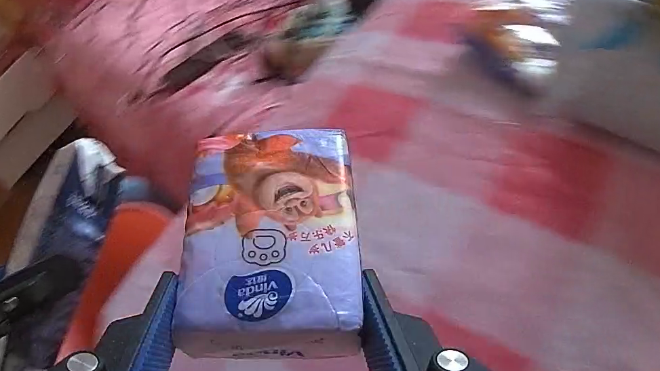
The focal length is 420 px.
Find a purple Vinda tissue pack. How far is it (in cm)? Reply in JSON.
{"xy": [271, 249], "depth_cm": 11.2}
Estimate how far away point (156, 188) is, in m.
0.555
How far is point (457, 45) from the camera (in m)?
0.253
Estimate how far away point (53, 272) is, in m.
0.165
